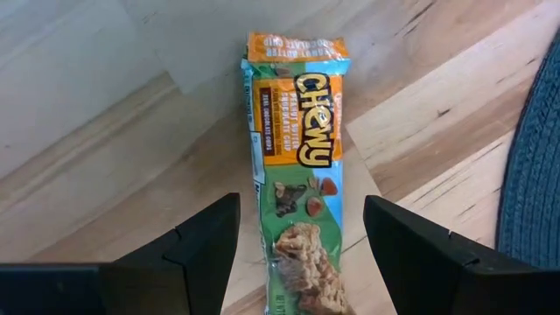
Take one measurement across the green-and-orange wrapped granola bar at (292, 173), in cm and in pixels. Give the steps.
Actual size: about 3.3 cm
Endpoints: (253, 174), (343, 173)
Apparent size = sqrt((343 - 253)^2 + (174 - 173)^2) = 90 px
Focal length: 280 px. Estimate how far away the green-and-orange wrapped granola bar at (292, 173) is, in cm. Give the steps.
Distance from the camera = focal length * actual size / apparent size = 280 * 3.3 / 90 = 10.3 cm
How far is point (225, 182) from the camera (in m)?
0.12
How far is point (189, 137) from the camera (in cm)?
11.2
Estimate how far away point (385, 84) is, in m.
0.12
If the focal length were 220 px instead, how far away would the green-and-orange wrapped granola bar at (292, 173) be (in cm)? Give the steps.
Distance from the camera = focal length * actual size / apparent size = 220 * 3.3 / 90 = 8.1 cm
